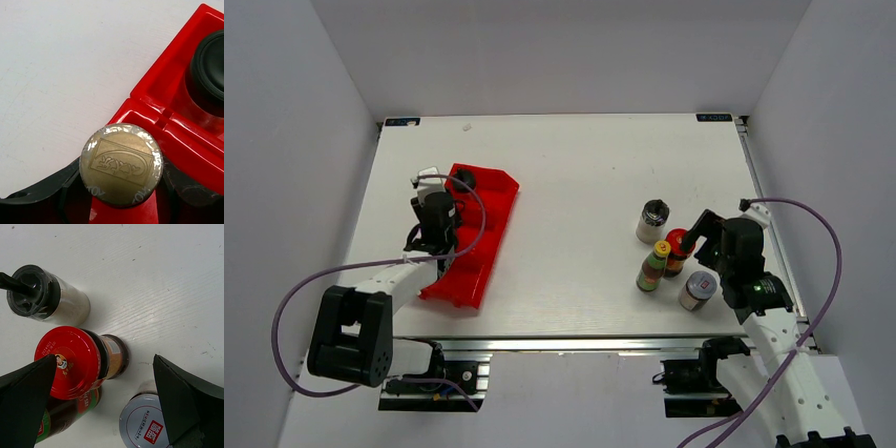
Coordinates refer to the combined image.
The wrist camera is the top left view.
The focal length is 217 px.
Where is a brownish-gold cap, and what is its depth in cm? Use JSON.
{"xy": [121, 163], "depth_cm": 9.2}
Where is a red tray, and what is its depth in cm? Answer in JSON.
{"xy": [219, 163], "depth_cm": 16.2}
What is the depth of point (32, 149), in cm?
24.5
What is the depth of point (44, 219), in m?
0.07
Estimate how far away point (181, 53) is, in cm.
19.8
